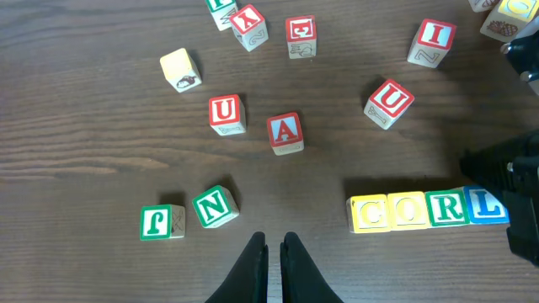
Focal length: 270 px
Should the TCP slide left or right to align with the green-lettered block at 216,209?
left

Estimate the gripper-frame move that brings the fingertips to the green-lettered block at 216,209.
left by 1.9 inches, then down by 3.2 inches, then forward by 4.9 inches

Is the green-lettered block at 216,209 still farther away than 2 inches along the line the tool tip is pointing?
yes

